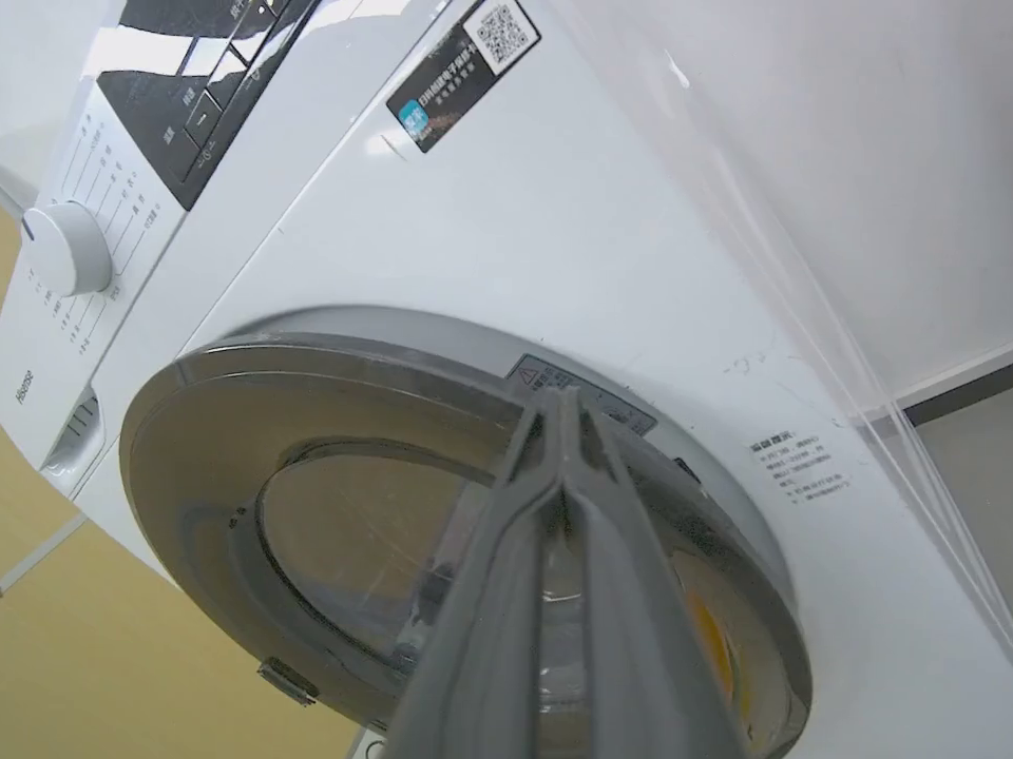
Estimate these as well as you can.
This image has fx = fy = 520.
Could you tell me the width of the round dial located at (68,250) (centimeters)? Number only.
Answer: 5.1
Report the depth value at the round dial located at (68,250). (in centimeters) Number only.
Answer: 30.2
